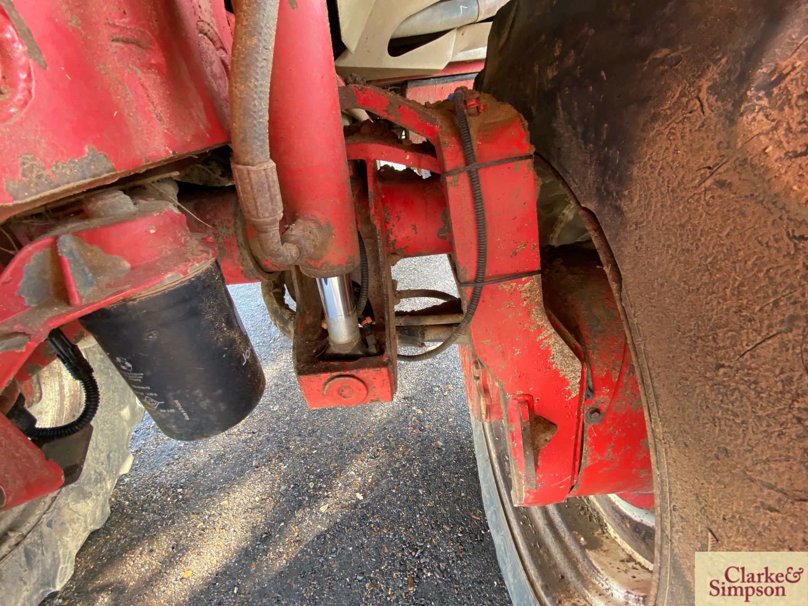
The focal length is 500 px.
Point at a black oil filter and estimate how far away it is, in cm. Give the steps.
Location: (184, 354)
Edge pixels: (132, 297), (242, 418)
Size in pixels = √((242 - 132)² + (418 - 297)²) = 164 px
True size ≈ 14.9 cm
Distance from the camera = focal length × true size / size in pixels = 500 × 14.9 / 164 = 45.4 cm
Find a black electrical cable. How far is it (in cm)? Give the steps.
Location: (481, 237)
Edge pixels: (444, 351), (461, 91)
Size in pixels = √((461 - 444)² + (351 - 91)²) = 261 px
True size ≈ 30.2 cm
Distance from the camera = focal length × true size / size in pixels = 500 × 30.2 / 261 = 57.9 cm
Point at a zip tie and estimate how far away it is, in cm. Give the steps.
Location: (485, 165)
Edge pixels: (440, 175), (532, 154)
Size in pixels = √((532 - 440)² + (175 - 154)²) = 94 px
True size ≈ 10.6 cm
Distance from the camera = focal length × true size / size in pixels = 500 × 10.6 / 94 = 56.4 cm
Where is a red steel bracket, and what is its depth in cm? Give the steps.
Location: (515, 306)
Edge pixels: (414, 102), (592, 487)
Size in pixels = √((592 - 414)² + (487 - 102)²) = 424 px
True size ≈ 53.4 cm
Distance from the camera = focal length × true size / size in pixels = 500 × 53.4 / 424 = 63.0 cm
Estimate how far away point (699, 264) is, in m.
0.373
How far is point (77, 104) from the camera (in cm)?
35.0
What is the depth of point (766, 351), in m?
0.333
